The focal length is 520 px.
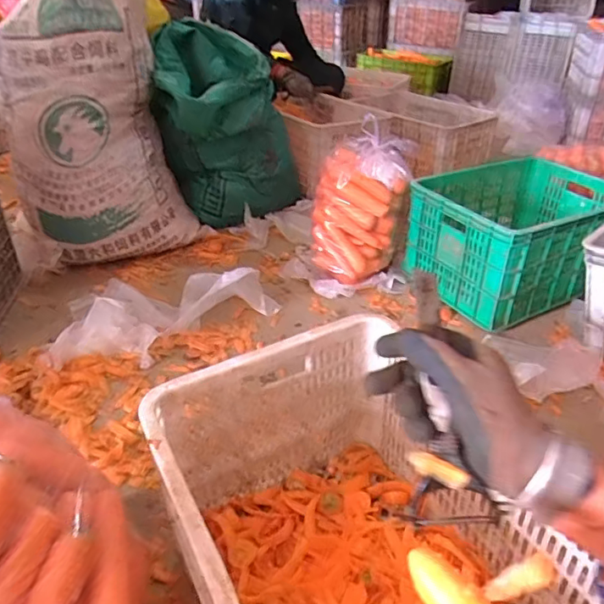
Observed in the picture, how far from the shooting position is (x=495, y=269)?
1.09 meters

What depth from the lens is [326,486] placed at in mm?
824

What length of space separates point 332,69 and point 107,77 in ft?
4.47

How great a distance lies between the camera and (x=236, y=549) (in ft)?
2.42

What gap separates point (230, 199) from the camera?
5.066 ft

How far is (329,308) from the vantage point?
1244 millimetres

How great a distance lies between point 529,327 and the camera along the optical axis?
3.851ft

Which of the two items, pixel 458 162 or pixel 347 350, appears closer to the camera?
pixel 347 350

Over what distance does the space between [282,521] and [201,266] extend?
81.0cm

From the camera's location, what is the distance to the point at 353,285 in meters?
1.29

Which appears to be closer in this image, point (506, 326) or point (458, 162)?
point (506, 326)

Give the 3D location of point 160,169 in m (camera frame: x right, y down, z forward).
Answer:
(-0.382, -0.362, 1.424)

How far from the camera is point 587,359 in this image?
1.03m

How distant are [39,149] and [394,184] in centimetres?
82.3

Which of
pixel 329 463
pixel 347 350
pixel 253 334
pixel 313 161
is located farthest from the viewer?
pixel 313 161

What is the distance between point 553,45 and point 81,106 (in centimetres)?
218.6

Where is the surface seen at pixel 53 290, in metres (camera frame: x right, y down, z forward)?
(-0.631, -0.032, 1.387)

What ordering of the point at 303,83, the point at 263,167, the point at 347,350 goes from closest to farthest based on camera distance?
the point at 347,350
the point at 263,167
the point at 303,83

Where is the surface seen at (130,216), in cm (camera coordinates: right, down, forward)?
(-43.3, -22.1, 135.2)

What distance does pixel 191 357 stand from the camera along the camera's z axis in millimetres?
1112

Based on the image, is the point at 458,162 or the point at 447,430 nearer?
the point at 447,430

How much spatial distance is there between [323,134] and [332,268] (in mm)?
583

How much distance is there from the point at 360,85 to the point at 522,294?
1.51m
